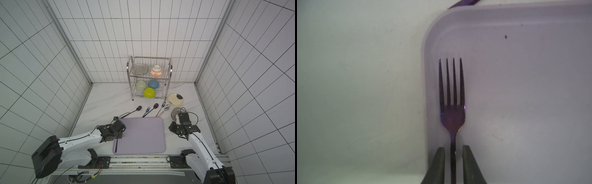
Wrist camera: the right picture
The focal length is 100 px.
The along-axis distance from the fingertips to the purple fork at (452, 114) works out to 12 mm.
